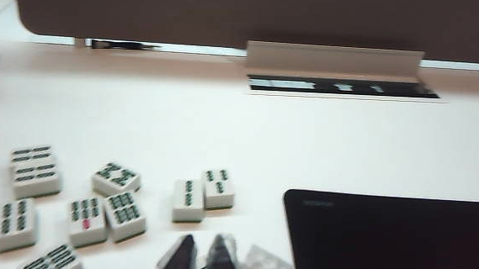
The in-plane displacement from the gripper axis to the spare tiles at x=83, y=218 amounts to 5.8 inches to the left and 8.1 inches down.
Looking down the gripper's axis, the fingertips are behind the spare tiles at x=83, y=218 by 8.1 inches.
